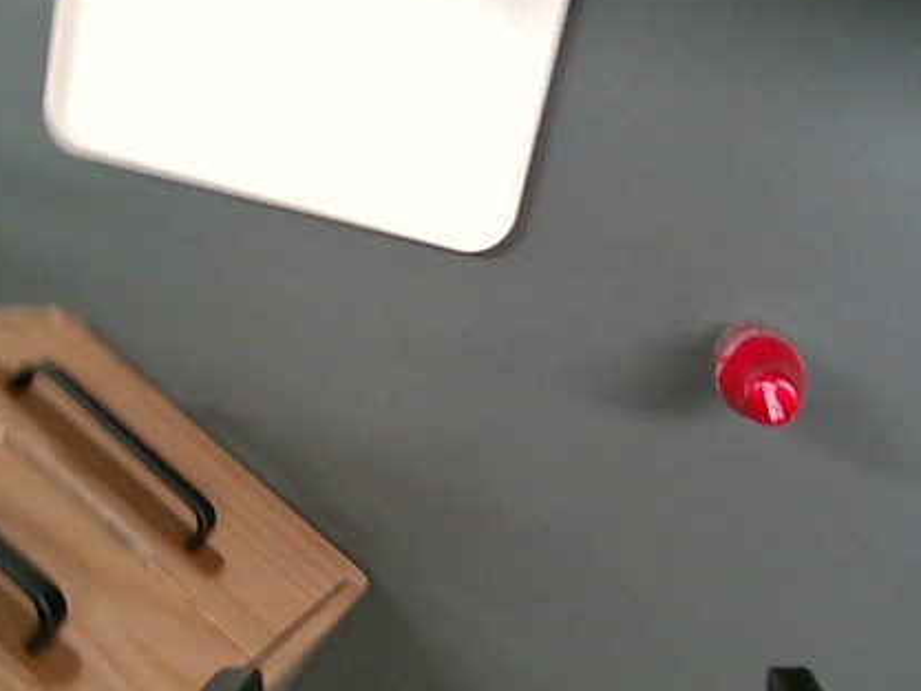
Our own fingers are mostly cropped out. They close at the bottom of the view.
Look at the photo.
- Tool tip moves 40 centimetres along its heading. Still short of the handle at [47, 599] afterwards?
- No.
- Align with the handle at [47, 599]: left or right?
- Left.
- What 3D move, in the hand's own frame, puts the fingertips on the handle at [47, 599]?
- 24.4 centimetres left / 8.2 centimetres down / 25.1 centimetres forward.
